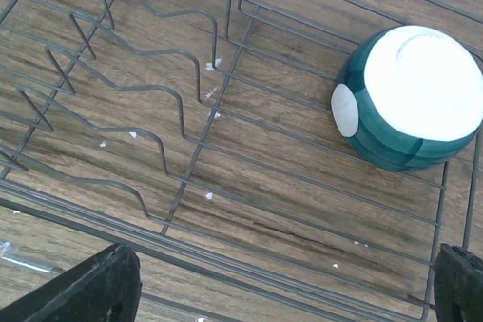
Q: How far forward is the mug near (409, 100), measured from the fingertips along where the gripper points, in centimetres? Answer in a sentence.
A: Moving straight along its axis, the tool tip reaches the level of the mug near (409, 100) after 16.0 centimetres.
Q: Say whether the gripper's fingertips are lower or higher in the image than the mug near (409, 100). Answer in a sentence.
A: In the image, the gripper's fingertips appear lower than the mug near (409, 100).
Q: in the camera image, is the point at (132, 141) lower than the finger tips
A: No.
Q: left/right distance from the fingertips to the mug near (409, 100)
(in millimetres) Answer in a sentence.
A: The sideways correction needed to align the end effector with the mug near (409, 100) is 81 millimetres to the right.
